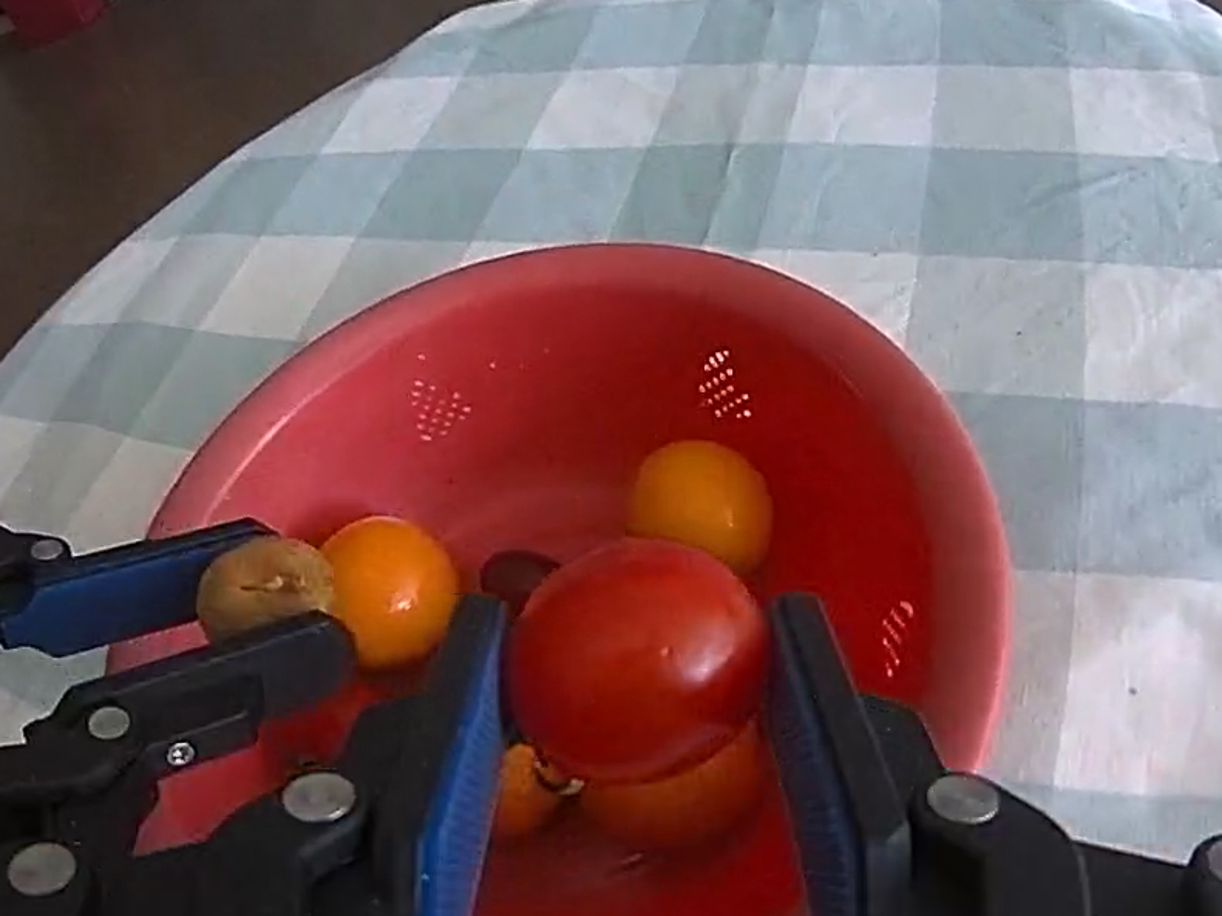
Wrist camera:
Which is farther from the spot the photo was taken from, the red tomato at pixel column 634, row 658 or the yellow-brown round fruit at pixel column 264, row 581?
Out of the red tomato at pixel column 634, row 658 and the yellow-brown round fruit at pixel column 264, row 581, the one further from the camera is the yellow-brown round fruit.

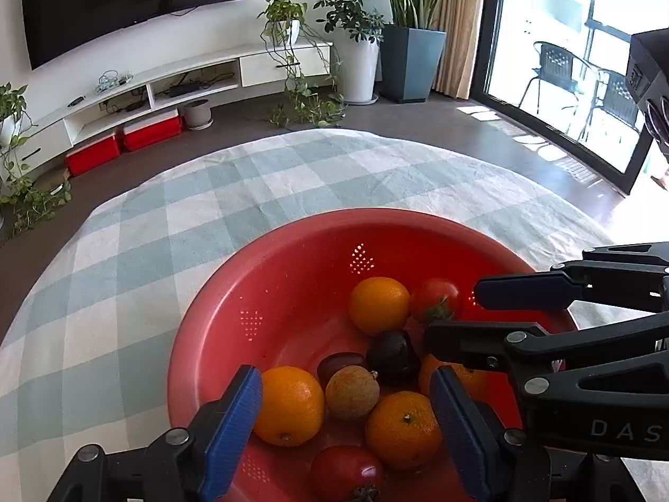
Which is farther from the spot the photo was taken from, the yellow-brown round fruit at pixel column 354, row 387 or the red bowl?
Out of the yellow-brown round fruit at pixel column 354, row 387 and the red bowl, the one further from the camera is the red bowl.

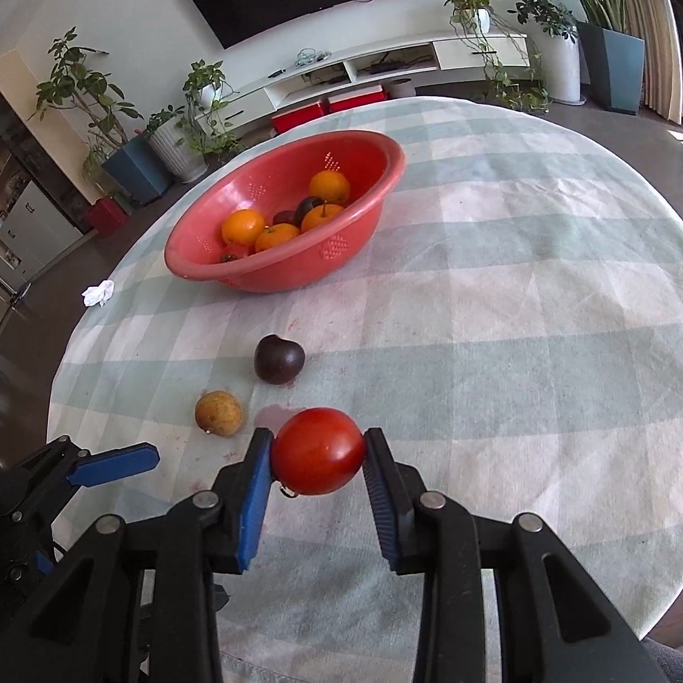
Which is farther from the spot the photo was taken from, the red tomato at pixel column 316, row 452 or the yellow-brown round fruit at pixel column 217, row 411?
Out of the red tomato at pixel column 316, row 452 and the yellow-brown round fruit at pixel column 217, row 411, the one further from the camera is the yellow-brown round fruit.

